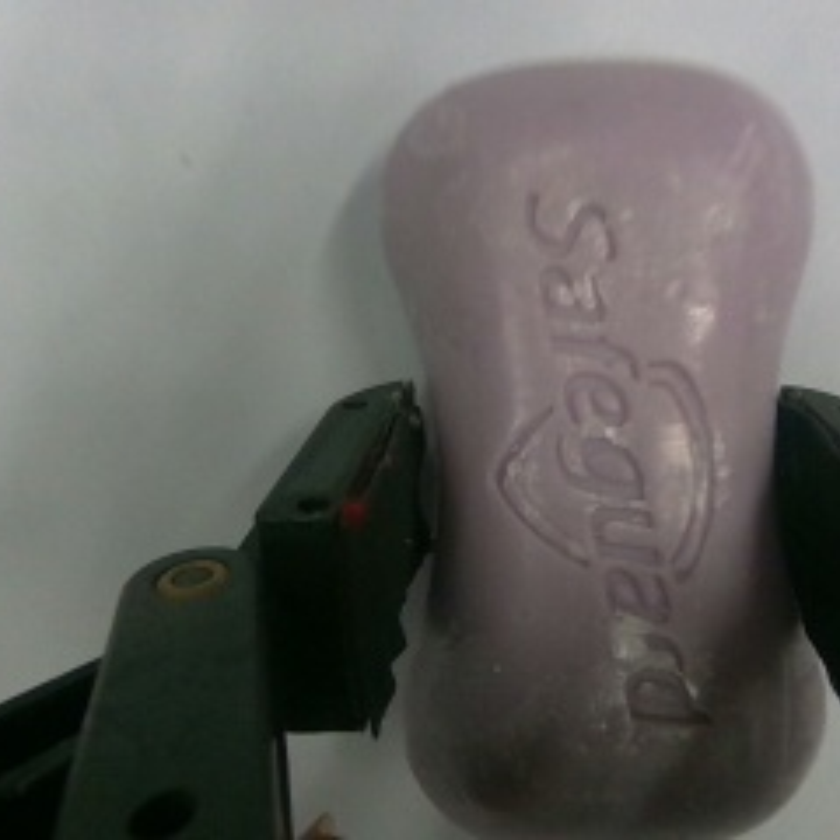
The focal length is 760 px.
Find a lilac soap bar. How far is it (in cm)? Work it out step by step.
Pixel: (600, 183)
Edge pixels: (434, 455), (770, 446)
Size in the image = sqrt((770 - 434)**2 + (455 - 446)**2) = 336 px
Physical size ~ 3.6 cm
Distance = focal length * physical size / size in the image = 760 * 3.6 / 336 = 8.1 cm
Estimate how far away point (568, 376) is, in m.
0.08
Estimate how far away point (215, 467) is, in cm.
10.9
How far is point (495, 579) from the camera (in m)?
0.08
